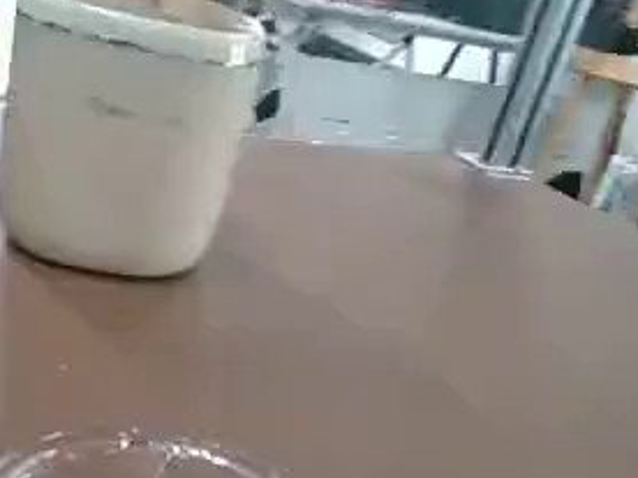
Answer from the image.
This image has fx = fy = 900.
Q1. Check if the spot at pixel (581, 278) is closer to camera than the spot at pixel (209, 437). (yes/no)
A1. no

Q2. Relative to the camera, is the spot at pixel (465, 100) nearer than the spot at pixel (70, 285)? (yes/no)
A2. no

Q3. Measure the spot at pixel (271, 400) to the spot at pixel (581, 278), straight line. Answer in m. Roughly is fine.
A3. approx 0.37 meters

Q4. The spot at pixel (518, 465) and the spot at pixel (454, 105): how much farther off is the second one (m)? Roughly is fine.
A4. Close to 2.60 meters.

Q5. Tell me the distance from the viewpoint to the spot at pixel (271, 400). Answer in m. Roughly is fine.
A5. The camera is 0.40 meters from the spot at pixel (271, 400).

